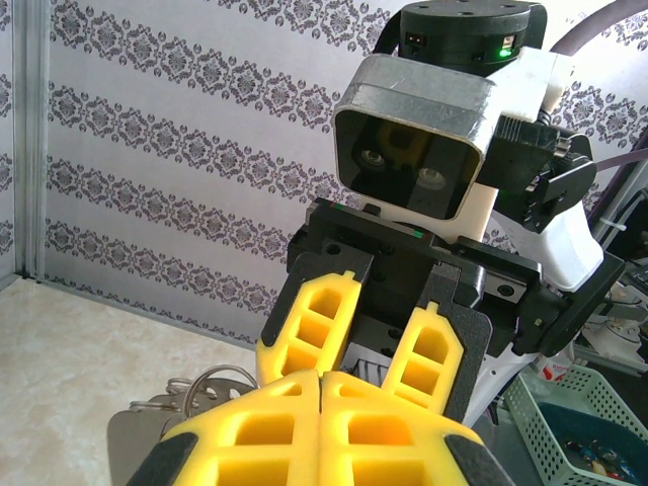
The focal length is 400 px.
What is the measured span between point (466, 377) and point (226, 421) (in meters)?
0.089

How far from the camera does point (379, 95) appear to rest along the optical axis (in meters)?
0.116

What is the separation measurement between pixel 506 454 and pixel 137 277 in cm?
81.9

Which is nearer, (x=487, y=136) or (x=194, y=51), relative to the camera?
(x=487, y=136)

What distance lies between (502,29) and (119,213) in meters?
0.779

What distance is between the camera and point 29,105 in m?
0.687

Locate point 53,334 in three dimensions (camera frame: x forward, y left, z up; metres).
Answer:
(0.683, 0.457, -0.153)

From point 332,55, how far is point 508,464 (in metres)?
0.793

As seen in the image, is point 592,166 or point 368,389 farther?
point 592,166

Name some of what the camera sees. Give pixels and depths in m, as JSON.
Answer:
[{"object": "green basket", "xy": [577, 415], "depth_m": 0.827}]

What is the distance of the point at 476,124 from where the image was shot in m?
0.107

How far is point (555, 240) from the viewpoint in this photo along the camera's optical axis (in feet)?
1.095

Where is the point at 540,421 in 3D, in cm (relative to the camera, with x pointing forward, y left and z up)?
(76.1, -43.1, -33.9)

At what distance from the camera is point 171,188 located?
752mm

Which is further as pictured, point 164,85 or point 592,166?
point 164,85

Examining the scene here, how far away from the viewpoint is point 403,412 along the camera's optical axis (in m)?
0.072

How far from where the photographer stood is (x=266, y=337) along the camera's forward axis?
13.6 cm

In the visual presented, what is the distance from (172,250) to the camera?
2.649 ft
